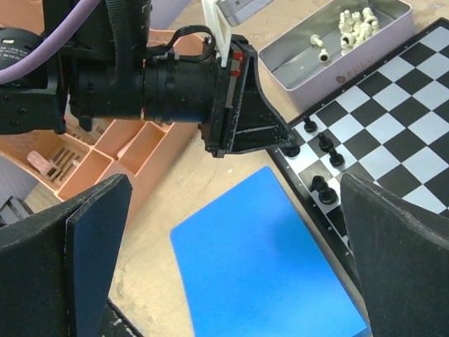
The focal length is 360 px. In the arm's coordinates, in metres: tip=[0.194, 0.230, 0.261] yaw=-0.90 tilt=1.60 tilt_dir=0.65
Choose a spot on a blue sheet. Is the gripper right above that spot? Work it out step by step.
Blue sheet: pixel (269, 254)
Going straight down, the gripper lands at: (363, 320)
Gap right in the image ≈ -0.083 m
Gap up in the image ≈ 0.077 m
Image right, in the arm's axes = (cos(yaw), sin(yaw)) = (cos(-0.90), sin(-0.90)) = (0.622, -0.783)
Image up, in the arm's axes = (-sin(yaw), cos(yaw)) = (0.783, 0.622)
Move = gap right × image right + gap up × image up = -0.083 × (0.622, -0.783) + 0.077 × (0.783, 0.622) = (0.009, 0.113) m
Target = tip + move = (0.194, 0.230) + (0.009, 0.113) = (0.203, 0.343) m
Length of the move = √(0.009² + 0.113²) = 0.113 m
Lined up (within 0.02 m)? 0.113 ≥ 0.02, so no
